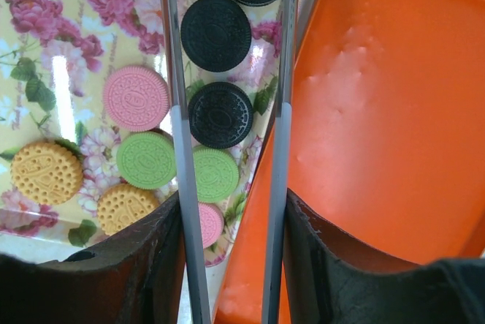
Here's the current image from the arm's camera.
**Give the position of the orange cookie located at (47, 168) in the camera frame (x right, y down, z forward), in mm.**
(-140, 13, 223)

